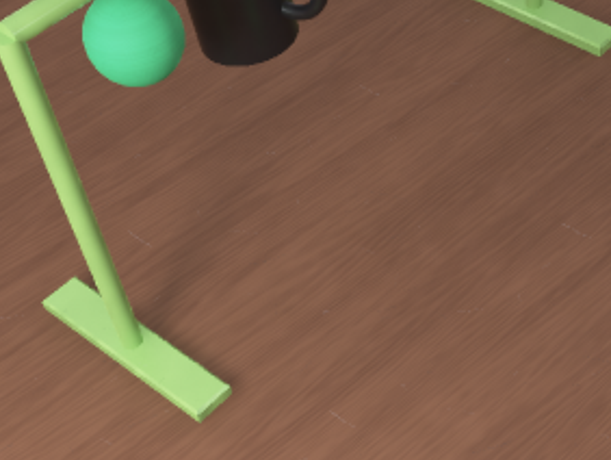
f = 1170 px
Relative to the camera, point (326, 135) is deeper than point (89, 257) by 8.2 inches.
distance from point (107, 213) to the ball seen at (133, 35) is roughly 10.9 inches
From the look of it, point (107, 213) is 36.3 inches from the camera.
